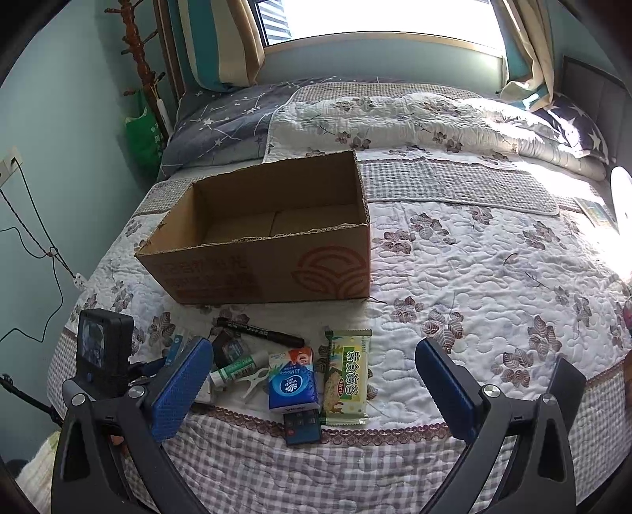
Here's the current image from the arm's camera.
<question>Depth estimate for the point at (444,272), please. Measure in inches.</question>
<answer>12.9 inches</answer>
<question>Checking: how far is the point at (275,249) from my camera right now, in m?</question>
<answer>0.261 meters</answer>
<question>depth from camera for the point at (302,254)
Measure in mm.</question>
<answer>266 millimeters</answer>
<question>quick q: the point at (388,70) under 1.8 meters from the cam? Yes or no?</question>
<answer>yes</answer>
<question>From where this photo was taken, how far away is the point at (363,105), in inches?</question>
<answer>24.8 inches</answer>
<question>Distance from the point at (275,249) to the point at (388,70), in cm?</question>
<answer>111.4 centimeters</answer>
